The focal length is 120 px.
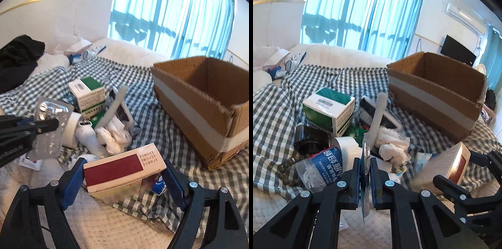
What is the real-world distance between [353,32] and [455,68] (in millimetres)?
1920

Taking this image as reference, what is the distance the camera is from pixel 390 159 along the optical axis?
236 mm

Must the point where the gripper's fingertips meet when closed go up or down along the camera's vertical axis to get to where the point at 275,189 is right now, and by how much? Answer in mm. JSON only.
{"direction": "down", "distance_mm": 45}

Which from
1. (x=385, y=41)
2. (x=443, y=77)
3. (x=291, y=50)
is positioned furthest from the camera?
(x=385, y=41)

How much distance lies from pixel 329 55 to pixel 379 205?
64.6cm

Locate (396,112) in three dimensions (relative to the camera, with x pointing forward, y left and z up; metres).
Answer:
(0.385, -0.062, 0.038)

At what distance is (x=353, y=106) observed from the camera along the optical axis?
25.9cm

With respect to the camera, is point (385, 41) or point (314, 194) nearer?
point (314, 194)

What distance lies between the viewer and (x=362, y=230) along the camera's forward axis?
0.396 ft

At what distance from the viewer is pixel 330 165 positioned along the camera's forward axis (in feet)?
0.487

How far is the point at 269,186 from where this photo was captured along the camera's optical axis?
0.092 m

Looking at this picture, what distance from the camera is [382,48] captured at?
6.229 ft

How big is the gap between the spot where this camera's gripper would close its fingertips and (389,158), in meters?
0.117

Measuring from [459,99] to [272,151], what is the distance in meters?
0.383

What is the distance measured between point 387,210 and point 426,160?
15.0cm

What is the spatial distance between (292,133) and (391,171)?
0.714 ft

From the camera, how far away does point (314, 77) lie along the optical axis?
0.383 meters

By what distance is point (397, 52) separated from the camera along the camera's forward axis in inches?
75.72

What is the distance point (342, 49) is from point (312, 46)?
19.8 centimetres

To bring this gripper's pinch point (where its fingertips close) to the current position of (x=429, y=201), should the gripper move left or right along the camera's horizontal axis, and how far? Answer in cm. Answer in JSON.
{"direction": "right", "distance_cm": 5.0}

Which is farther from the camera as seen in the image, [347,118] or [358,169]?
[347,118]

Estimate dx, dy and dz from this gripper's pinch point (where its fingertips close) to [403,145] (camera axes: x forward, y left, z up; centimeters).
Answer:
(10.2, -6.7, 0.1)

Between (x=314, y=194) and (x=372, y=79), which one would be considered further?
(x=372, y=79)

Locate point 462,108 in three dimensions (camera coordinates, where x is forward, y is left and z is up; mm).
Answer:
(220, -197, 40)

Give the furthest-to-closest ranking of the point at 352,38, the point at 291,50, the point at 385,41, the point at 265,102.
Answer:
the point at 385,41 > the point at 352,38 > the point at 291,50 > the point at 265,102

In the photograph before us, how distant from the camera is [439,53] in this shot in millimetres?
1687

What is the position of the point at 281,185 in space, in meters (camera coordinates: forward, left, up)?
(0.114, 0.140, -0.090)
